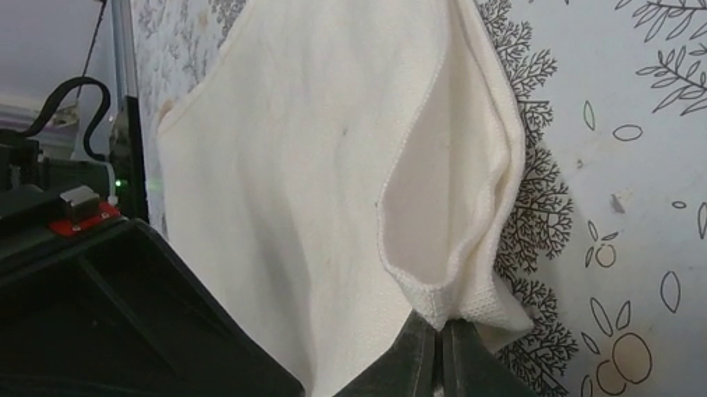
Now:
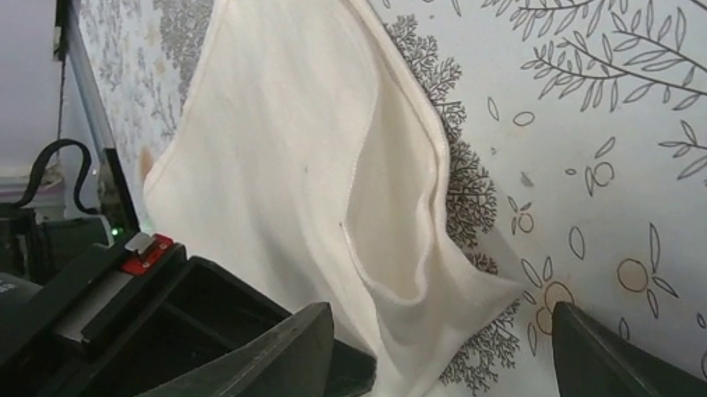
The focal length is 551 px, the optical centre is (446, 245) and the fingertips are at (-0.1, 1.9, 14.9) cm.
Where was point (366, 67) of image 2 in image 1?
[439, 24]
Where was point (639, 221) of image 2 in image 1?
out of view
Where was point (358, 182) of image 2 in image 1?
[406, 155]
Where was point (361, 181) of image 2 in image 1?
[410, 154]
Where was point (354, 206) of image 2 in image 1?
[395, 181]
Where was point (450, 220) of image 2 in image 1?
[507, 235]
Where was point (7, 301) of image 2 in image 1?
out of view
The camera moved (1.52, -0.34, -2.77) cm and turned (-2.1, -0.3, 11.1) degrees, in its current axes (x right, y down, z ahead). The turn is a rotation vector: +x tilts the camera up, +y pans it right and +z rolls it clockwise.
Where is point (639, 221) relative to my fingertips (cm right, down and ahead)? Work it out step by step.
Same point in image 1: out of view, so can't triangulate
Depth ≈ 13.4 cm
Right of the camera = (x - centre x) × depth / focal length = (639 - 446) × 13.4 / 551 = 4.7 cm
Down from the camera = (y - centre y) × depth / focal length = (221 - 245) × 13.4 / 551 = -0.6 cm
Offset = (right, down, depth) - fingertips = (4.7, -0.6, 13.4) - (-0.1, 1.9, 14.9) = (4.8, -2.5, -1.5) cm
Would the fingertips close on that exact spot? no
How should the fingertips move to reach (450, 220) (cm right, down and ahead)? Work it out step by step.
Same point in image 1: (507, 235)
Lens distortion: small
Without the rotation = (507, 235) rotated by (2.1, 0.3, -11.1) degrees = (505, 203)
Shift in x = 505 - 450 = 55 px
Pixels from centre = 505 - 446 = 59 px
Depth = (focal length × move right - pixels from centre × move ahead) / shift = (551 × 1.52 - 59 × (-2.77)) / 55 = (837.52 - (-163.43)) / 55 = 1000.95 / 55 = 18.2 cm
Right of the camera = (x - centre x) × depth / focal length = (450 - 446) × 18.2 / 551 = 0.1 cm
Down from the camera = (y - centre y) × depth / focal length = (220 - 245) × 18.2 / 551 = -0.8 cm
Offset = (right, down, depth) - fingertips = (0.1, -0.8, 18.2) - (-0.1, 1.9, 14.9) = (0.2, -2.7, 3.3) cm
Would the fingertips close on that exact spot? no
